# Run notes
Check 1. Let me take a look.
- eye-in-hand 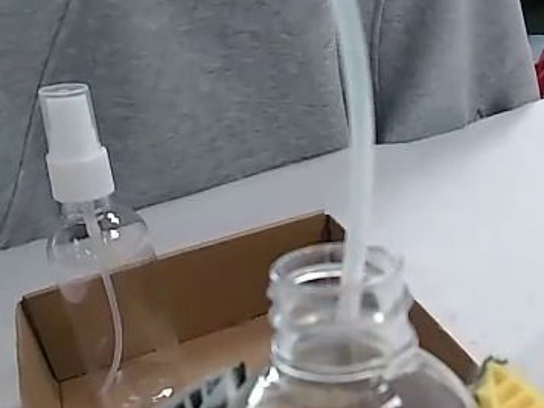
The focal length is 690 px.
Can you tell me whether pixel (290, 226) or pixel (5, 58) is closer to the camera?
The nearer one is pixel (290, 226).
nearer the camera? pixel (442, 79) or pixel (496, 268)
Pixel (496, 268), by the look of it.
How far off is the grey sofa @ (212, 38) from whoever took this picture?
I'd estimate 46.7 centimeters.
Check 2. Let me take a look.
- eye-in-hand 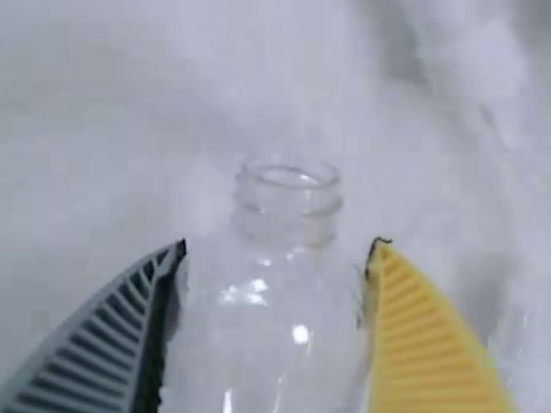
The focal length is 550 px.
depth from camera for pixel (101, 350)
Approximately 10.4 centimeters.
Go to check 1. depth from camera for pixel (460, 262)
33.6 centimeters.
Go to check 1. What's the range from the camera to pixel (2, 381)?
Its depth is about 33.2 centimeters.
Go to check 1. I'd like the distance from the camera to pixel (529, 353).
About 28.3 centimeters from the camera.
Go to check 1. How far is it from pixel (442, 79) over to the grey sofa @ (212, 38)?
It's about 16.8 centimeters.
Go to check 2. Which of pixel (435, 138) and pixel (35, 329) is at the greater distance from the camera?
Pixel (35, 329), it's more distant.
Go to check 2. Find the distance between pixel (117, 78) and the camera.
Estimated at 14.4 centimeters.
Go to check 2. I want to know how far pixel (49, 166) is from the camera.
The depth is 15.6 centimeters.
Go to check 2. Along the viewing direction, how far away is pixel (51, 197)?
Estimated at 16.1 centimeters.
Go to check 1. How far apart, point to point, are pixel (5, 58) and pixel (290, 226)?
Just about 21.3 centimeters.
